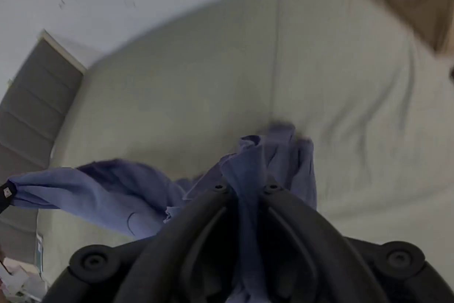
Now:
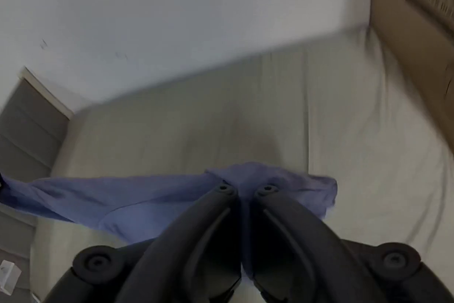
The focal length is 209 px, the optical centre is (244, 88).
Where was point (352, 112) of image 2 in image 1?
[316, 12]
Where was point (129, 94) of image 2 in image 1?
[136, 38]
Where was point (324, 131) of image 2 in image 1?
[290, 26]
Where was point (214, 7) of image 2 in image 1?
out of view
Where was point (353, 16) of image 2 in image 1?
out of view
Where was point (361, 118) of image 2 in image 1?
[323, 15]
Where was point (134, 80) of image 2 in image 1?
[140, 26]
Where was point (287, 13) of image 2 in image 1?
out of view
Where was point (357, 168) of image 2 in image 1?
[318, 47]
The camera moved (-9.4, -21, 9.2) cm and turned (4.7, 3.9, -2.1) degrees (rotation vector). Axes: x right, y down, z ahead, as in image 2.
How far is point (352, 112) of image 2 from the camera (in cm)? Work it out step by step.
In image 1: (316, 12)
Lens distortion: too large to triangulate
Depth by eye ~ 45.3 cm
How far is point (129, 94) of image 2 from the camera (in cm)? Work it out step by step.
In image 1: (136, 38)
Lens distortion: too large to triangulate
Depth by eye ~ 78.9 cm
